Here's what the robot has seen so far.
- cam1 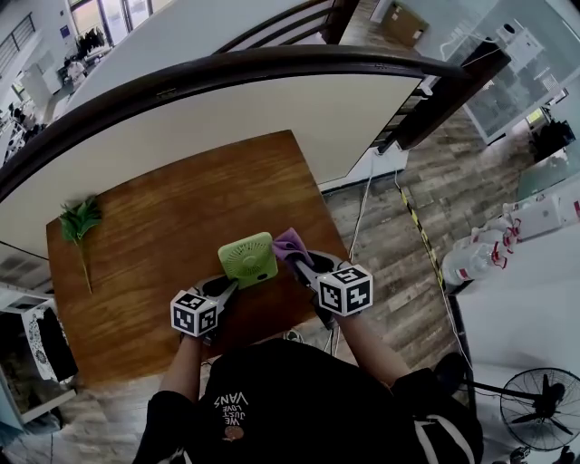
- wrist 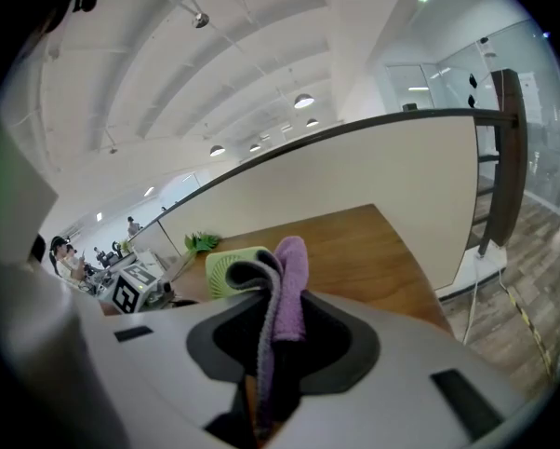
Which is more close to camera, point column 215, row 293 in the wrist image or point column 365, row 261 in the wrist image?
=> point column 215, row 293 in the wrist image
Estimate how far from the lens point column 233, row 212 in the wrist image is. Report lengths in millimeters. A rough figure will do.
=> about 624 mm
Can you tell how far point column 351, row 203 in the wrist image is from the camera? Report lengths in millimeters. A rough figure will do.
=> about 460 mm
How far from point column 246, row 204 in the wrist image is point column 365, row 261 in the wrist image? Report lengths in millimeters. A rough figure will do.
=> about 486 mm
